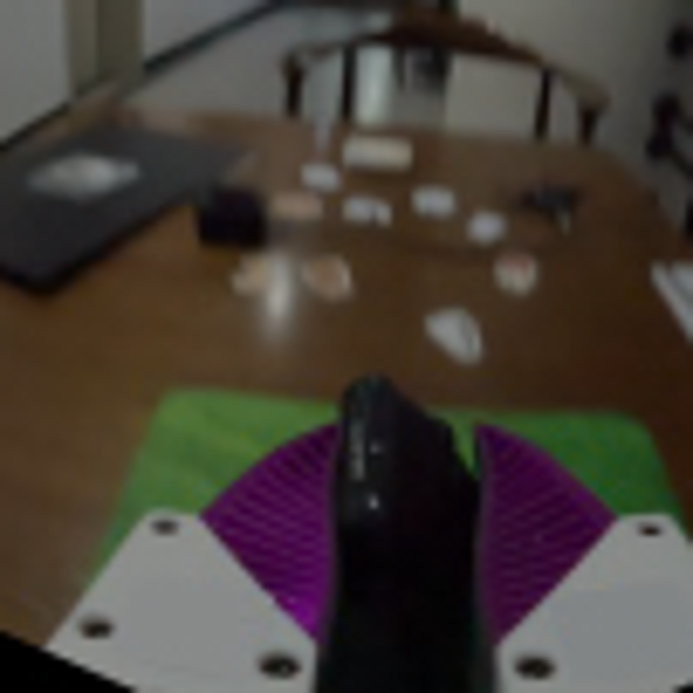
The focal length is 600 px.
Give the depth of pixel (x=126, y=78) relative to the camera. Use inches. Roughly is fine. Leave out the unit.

130

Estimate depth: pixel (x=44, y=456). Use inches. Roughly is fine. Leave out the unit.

11

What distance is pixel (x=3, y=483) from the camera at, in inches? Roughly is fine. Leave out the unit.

10

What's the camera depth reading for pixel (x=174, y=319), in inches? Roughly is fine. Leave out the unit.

15

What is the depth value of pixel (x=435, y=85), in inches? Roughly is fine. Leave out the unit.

145

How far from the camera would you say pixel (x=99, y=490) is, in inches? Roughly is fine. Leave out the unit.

10

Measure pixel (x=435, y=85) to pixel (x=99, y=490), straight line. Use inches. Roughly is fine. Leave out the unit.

154

